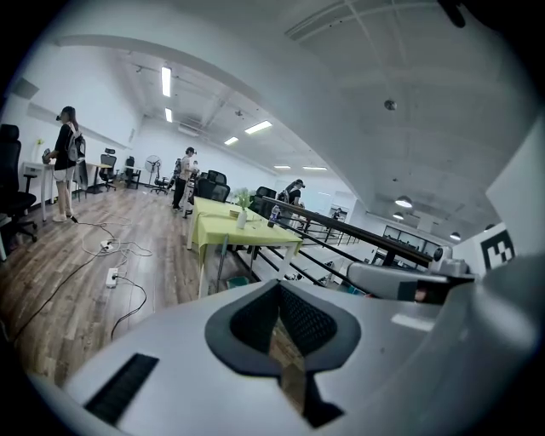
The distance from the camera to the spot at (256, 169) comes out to 6.22m.
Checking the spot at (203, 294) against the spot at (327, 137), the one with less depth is the spot at (203, 294).
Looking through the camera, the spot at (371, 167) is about 3.01m away.
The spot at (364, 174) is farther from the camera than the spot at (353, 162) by 0.54m.
